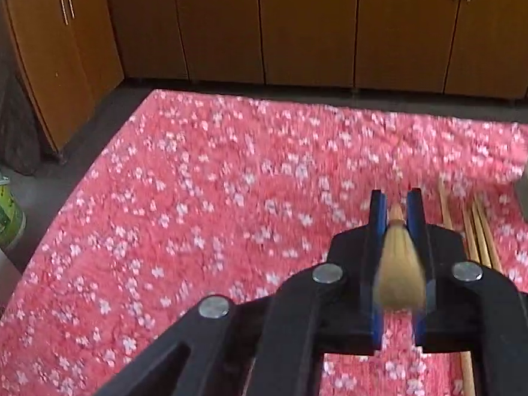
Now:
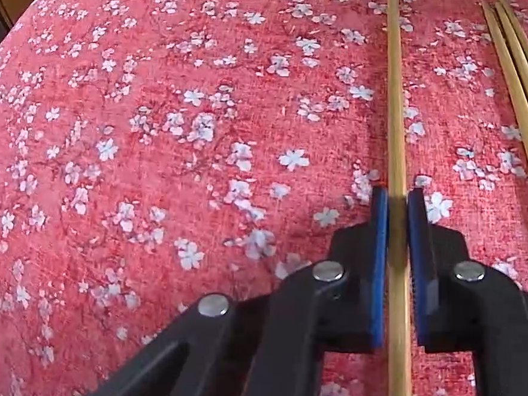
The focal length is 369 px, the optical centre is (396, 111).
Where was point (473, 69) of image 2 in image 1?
hidden
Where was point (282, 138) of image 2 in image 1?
hidden
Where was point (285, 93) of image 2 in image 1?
hidden
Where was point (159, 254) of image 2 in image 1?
hidden
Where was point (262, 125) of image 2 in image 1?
hidden
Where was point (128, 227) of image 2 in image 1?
hidden
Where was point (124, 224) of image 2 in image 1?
hidden
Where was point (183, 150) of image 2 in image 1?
hidden
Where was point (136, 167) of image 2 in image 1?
hidden
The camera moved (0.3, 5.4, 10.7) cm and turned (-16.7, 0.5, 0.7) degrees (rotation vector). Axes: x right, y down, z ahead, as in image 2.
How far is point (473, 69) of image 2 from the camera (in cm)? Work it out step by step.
Same point in image 1: hidden, so can't triangulate
Estimated depth ~ 17.8 cm
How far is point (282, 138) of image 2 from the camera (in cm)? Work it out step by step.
Same point in image 1: hidden, so can't triangulate
Estimated depth ~ 14.2 cm
